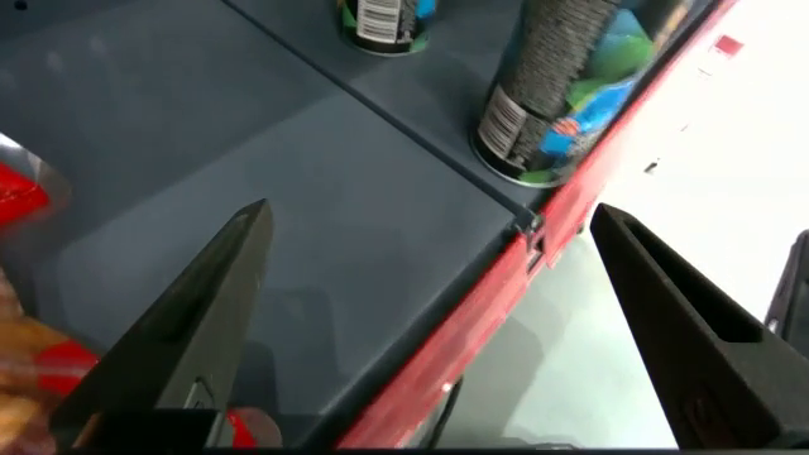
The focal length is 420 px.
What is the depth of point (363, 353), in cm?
17.7
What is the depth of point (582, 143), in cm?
22.2
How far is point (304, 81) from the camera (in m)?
0.272
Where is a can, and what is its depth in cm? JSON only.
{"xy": [585, 44], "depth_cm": 17.4}
